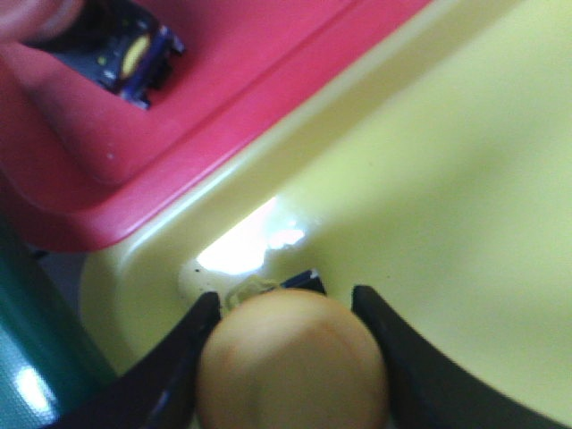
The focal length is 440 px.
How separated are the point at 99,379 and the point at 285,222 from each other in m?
0.086

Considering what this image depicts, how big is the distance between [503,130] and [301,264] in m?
0.093

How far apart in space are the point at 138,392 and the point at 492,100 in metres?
0.158

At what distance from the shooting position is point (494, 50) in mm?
169

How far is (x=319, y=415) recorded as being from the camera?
0.080m

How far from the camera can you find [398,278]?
0.564 ft

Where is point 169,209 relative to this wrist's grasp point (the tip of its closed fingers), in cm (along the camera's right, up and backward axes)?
(-4.1, 3.0, -3.1)

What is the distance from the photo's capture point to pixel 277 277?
0.578 ft

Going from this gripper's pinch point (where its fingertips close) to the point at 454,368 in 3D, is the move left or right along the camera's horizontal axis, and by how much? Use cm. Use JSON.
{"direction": "right", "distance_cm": 2.7}

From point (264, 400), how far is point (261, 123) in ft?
0.293

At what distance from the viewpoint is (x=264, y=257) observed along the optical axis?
17.6cm

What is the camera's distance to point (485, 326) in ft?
0.552

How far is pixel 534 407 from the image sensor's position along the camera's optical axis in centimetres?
16.5

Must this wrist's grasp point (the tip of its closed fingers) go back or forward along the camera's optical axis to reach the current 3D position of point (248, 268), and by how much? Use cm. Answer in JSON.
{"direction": "forward", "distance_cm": 6.0}

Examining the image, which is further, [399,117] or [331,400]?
[399,117]

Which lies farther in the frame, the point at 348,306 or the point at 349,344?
the point at 348,306

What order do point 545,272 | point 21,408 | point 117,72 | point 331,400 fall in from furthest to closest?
point 545,272 → point 117,72 → point 21,408 → point 331,400

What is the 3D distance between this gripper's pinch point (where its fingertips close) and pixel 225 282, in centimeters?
6.6

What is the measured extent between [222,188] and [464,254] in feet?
0.313

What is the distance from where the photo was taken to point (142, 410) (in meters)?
0.066

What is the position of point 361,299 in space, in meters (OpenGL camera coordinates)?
(0.019, -0.023, -0.106)

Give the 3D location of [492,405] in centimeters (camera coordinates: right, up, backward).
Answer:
(3.1, -2.9, -6.5)

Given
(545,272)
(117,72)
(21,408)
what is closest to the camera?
(21,408)

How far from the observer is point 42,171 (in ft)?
0.546

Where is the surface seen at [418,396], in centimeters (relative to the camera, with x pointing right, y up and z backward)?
(2.1, -3.0, -6.8)

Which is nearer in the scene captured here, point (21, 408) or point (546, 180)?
point (21, 408)
